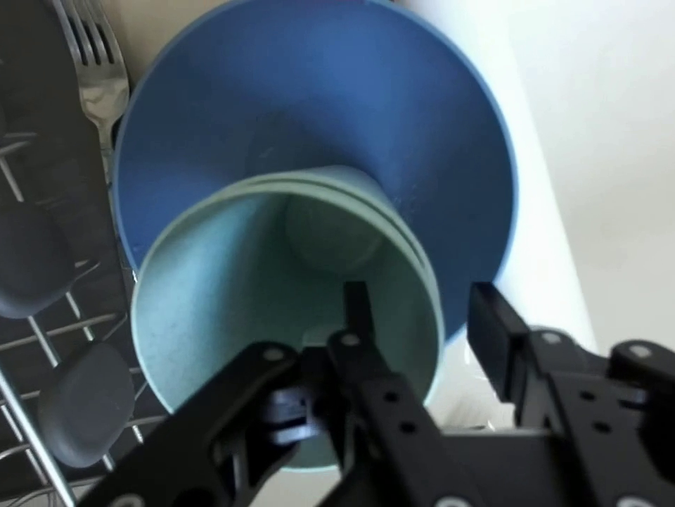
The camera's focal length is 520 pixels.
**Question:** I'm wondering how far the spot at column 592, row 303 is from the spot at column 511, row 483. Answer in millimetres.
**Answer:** 426 millimetres.

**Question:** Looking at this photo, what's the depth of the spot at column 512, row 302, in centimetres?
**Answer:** 27.5 centimetres.

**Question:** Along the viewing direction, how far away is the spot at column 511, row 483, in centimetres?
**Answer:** 8.4 centimetres.

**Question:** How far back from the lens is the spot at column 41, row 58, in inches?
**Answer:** 9.9 inches.

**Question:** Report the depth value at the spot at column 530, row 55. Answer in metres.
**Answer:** 0.408 metres.

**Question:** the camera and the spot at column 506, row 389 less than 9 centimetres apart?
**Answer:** No.

